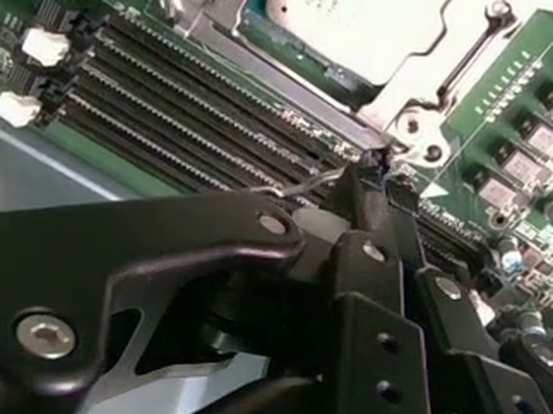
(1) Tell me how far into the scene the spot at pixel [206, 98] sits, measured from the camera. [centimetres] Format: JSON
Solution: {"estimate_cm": 20}
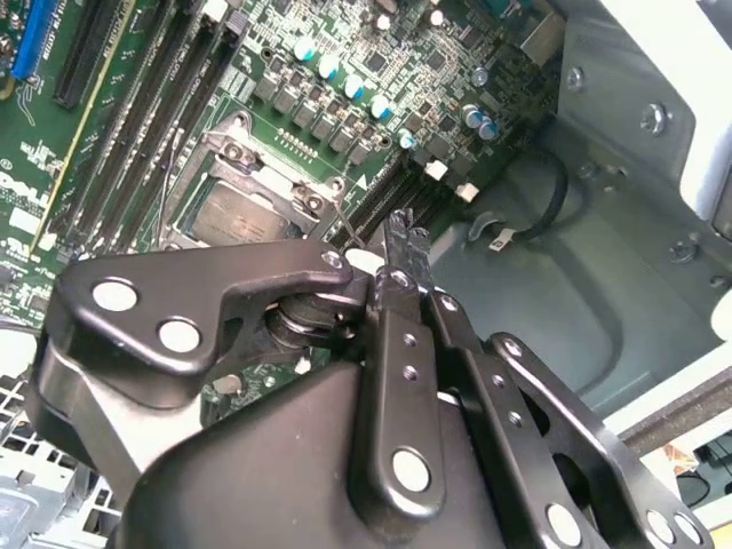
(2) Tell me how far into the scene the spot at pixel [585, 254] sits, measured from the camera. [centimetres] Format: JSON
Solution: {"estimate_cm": 16}
